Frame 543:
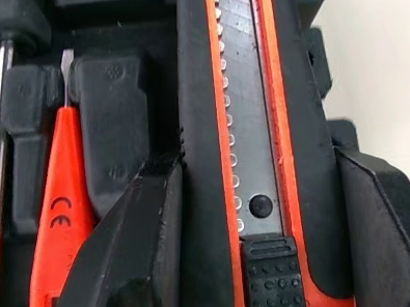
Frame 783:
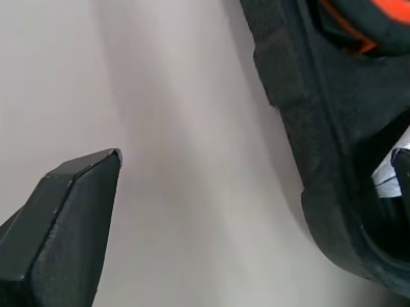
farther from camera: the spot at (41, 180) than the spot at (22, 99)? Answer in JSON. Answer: {"estimate": false}
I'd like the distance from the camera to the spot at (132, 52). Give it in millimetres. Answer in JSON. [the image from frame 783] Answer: {"estimate_mm": 115}
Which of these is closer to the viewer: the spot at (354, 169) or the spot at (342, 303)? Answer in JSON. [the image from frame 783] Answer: {"estimate": "spot at (354, 169)"}
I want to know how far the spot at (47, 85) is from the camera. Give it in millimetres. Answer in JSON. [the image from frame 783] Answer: {"estimate_mm": 107}
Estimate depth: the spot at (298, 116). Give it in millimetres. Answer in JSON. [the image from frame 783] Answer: {"estimate_mm": 108}
